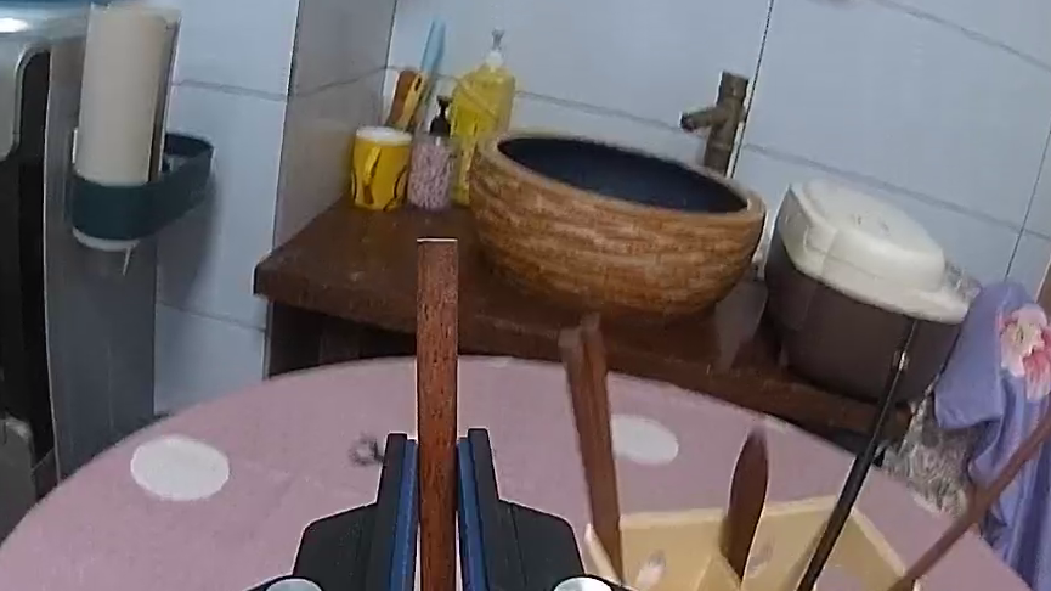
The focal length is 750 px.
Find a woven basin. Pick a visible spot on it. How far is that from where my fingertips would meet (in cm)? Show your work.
Where the fingertips would meet: pixel (436, 458), depth ≈ 13.1 cm
Woven basin: pixel (594, 224), depth ≈ 77.7 cm
Forward = object depth - fingertip depth = 77.7 - 13.1 = 64.6 cm
Right of the fingertips ≈ 16.6 cm
Down from the fingertips ≈ -7.7 cm
Distance = sqrt(forward^2 + right^2 + down^2) = sqrt(64.6^2 + 16.6^2 + (-7.7)^2) = 67.1 cm
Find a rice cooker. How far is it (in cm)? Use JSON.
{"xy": [851, 268], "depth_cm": 68.9}
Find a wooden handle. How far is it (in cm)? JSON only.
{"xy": [750, 471], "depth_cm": 27.4}
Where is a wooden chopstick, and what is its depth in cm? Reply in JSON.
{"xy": [433, 252], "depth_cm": 11.9}
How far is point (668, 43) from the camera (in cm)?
109.6
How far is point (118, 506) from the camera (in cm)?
43.6
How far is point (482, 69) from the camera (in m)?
1.112
